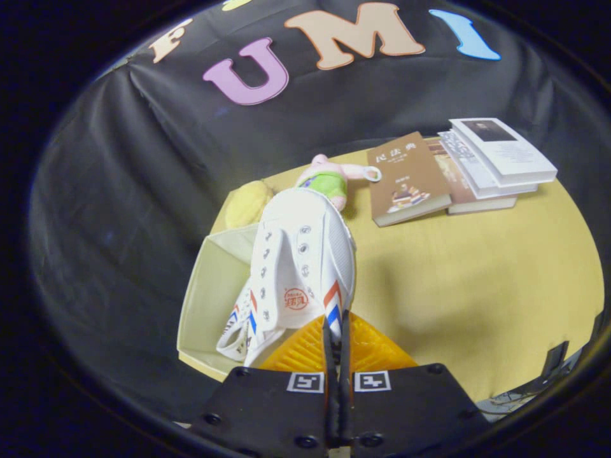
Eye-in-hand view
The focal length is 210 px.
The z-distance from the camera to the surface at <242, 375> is 6.3 cm.
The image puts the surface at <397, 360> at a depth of 7.2 cm.
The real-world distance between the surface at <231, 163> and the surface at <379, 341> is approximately 100.9 cm.
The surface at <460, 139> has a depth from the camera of 37.5 cm.
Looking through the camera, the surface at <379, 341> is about 9.3 cm away.
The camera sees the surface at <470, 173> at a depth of 31.2 cm.
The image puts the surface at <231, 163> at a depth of 91.4 cm.
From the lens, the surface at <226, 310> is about 39.9 cm away.
